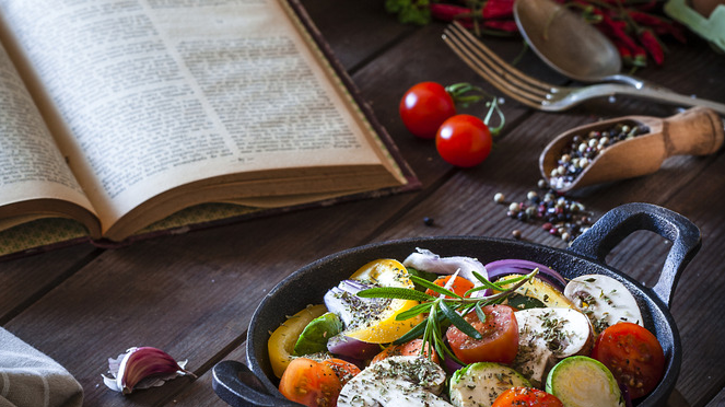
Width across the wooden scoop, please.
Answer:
2.9 centimetres.
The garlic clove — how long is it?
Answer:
3.5 centimetres.
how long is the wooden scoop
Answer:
9.1 centimetres.
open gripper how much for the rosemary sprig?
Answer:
2.8 centimetres.
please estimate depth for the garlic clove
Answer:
53.7 centimetres.
